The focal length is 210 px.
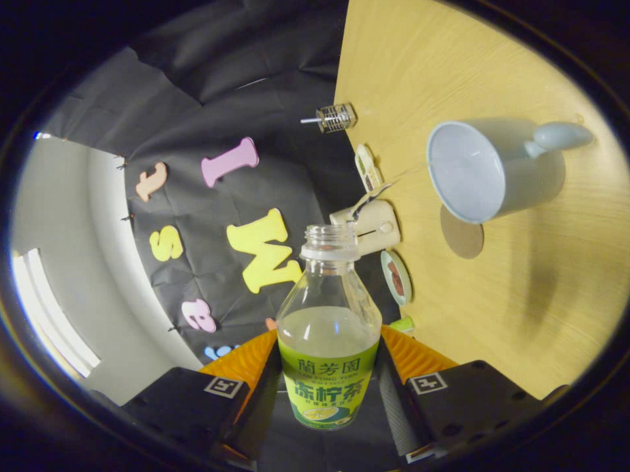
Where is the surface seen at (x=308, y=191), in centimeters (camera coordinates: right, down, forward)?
(-2.7, -19.5, 78.4)

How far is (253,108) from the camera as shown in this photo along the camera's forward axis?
2.372 ft

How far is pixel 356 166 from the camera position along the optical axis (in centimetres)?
75.1

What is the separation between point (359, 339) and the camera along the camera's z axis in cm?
9.0

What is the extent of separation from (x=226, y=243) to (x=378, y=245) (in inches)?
24.49

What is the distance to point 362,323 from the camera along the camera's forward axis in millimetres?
95

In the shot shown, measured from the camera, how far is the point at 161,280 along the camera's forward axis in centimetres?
87.9

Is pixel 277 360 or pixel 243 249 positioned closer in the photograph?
pixel 277 360

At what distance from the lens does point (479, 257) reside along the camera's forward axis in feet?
0.765

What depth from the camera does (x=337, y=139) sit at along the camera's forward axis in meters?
0.735

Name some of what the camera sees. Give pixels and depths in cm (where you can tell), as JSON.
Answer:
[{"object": "wooden table", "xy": [527, 314]}, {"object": "clear plastic bottle", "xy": [329, 328]}, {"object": "cream-coloured holder", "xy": [375, 226], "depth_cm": 51.0}, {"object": "small glass jar", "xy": [336, 118]}, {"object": "light blue cup", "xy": [491, 171]}, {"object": "round brown coaster", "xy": [462, 238]}]

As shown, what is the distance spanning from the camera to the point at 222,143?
761 millimetres

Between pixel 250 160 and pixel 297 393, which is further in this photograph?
pixel 250 160

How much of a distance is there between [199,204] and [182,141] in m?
0.397

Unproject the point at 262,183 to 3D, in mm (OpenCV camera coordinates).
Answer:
(-204, -236, 784)

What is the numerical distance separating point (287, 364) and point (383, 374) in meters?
0.053

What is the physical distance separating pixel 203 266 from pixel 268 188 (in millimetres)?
491
